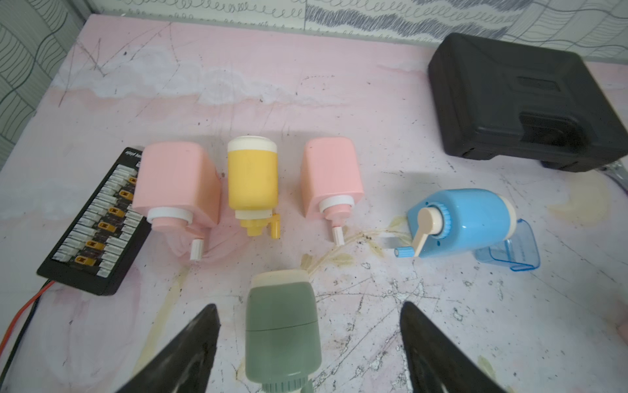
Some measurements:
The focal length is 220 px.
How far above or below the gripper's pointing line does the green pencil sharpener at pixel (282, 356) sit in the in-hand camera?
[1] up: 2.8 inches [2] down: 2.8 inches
2
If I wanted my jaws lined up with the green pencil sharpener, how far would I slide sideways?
Left: 0.7 inches.
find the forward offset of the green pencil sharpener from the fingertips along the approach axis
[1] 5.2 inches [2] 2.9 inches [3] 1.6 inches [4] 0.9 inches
4
